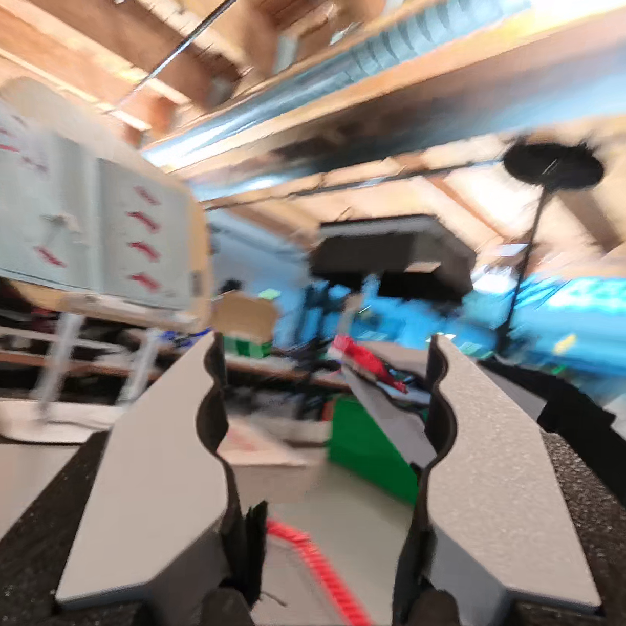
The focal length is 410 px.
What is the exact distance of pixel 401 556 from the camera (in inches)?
13.39

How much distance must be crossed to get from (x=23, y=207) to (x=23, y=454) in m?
0.246

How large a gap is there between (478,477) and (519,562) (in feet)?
0.058

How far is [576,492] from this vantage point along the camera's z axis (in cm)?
7.0

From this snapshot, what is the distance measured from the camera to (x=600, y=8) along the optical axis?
2117 mm

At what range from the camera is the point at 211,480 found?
0.075 m

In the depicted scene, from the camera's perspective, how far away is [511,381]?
0.209m

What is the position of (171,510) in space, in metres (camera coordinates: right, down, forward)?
(-0.025, 0.035, 0.069)

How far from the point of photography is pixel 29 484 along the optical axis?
350 mm

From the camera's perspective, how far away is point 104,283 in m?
0.510

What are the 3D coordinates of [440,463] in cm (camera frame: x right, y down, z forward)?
(2.6, 3.1, 7.7)

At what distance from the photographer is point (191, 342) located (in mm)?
2066

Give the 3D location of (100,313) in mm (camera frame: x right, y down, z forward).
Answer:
(-245, 7, 492)

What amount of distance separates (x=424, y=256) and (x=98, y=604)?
0.679m

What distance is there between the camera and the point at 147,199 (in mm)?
577
